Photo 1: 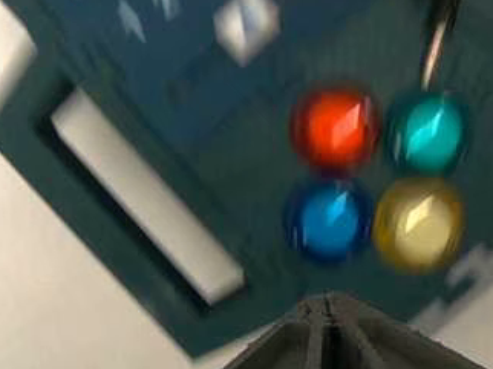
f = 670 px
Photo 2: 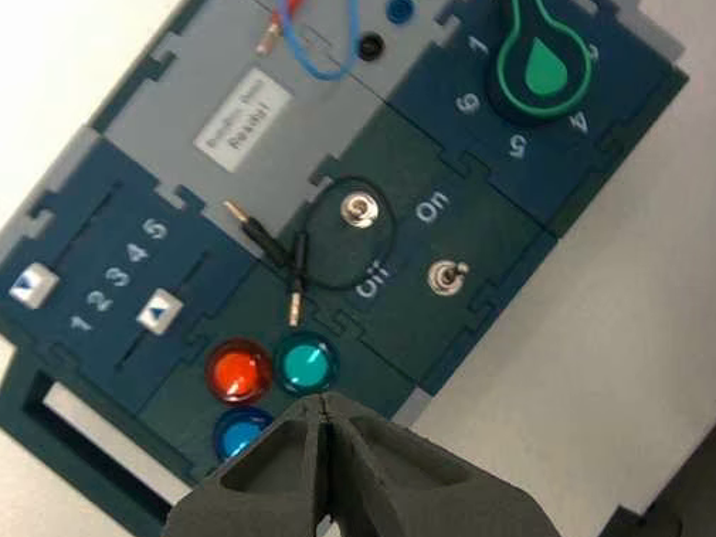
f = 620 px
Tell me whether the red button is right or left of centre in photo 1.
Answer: right
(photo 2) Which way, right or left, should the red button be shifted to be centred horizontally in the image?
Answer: right
